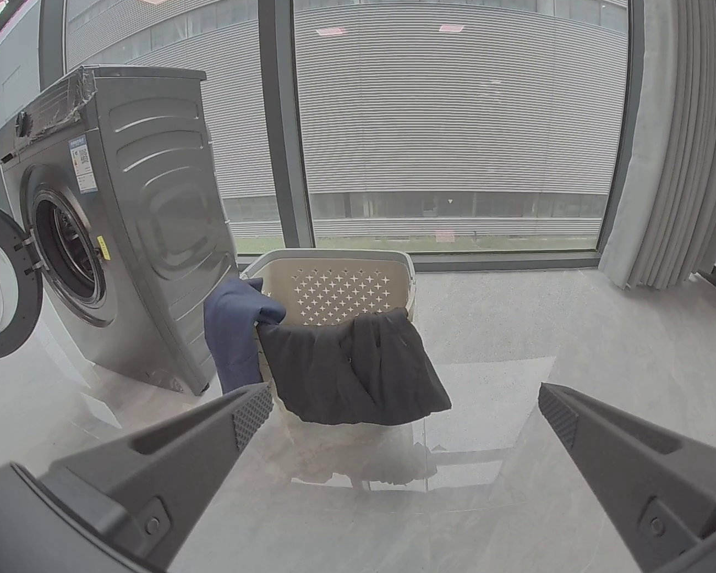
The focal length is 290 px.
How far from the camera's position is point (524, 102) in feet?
2.820

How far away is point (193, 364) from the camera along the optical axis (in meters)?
0.744

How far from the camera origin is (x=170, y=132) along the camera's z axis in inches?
22.76

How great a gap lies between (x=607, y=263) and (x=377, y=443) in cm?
117.5

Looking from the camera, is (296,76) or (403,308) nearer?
(403,308)

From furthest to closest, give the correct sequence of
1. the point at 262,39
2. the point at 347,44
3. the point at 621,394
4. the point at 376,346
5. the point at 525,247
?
the point at 525,247 → the point at 347,44 → the point at 262,39 → the point at 621,394 → the point at 376,346

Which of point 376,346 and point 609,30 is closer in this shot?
point 376,346

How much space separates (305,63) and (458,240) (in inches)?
38.97

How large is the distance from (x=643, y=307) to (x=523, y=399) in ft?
2.455

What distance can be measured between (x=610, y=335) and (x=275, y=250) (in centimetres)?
110.0

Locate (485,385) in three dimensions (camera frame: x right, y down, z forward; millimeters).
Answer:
(339, 278, 725)

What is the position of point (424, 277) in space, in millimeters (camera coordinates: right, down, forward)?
(283, -37, 1207)

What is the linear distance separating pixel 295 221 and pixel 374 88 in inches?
23.75

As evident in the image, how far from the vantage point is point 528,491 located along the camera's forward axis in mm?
473

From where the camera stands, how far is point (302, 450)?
0.638 metres

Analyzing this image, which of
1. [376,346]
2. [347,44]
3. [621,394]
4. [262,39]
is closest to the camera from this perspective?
[376,346]

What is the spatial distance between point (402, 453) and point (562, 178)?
1224mm

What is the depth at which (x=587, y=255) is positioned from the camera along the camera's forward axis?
1121mm

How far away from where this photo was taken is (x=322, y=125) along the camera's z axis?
1.033 m

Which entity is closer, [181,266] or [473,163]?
[181,266]

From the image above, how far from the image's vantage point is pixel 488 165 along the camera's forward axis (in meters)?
1.028

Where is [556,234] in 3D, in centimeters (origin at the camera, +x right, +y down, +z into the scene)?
(94.2, -22.5, 114.9)

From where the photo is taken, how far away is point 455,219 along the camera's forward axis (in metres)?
1.181
